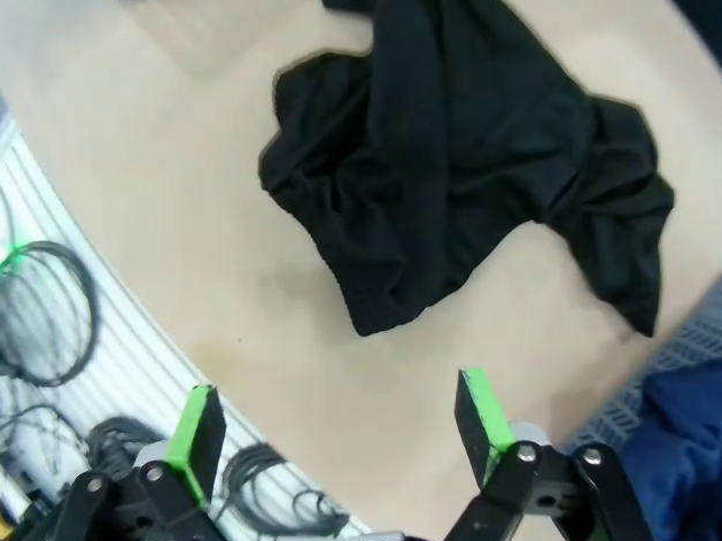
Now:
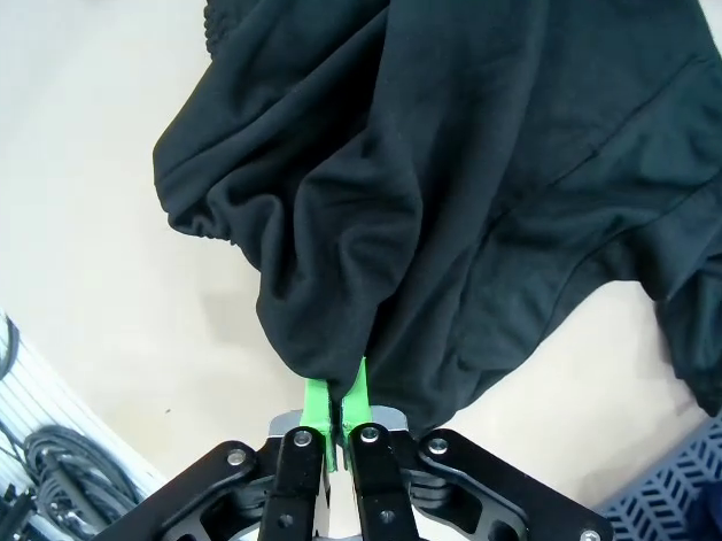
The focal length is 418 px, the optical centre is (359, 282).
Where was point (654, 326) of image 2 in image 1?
[573, 264]
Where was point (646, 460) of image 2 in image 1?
[605, 385]
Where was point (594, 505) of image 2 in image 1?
[571, 429]
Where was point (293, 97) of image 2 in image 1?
[321, 129]
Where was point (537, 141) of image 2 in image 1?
[449, 143]
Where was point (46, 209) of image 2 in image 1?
[166, 205]
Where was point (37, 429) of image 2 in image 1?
[101, 421]
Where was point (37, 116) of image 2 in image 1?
[161, 147]
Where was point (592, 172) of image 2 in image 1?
[485, 155]
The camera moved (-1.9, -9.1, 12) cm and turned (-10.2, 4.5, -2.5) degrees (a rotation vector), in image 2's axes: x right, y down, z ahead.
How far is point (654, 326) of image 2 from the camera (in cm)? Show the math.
Same point in image 1: (573, 264)
Lens distortion: too large to triangulate
Depth ≈ 20.2 cm
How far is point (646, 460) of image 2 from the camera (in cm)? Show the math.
Same point in image 1: (605, 385)
Lens distortion: too large to triangulate
Depth ≈ 24.1 cm
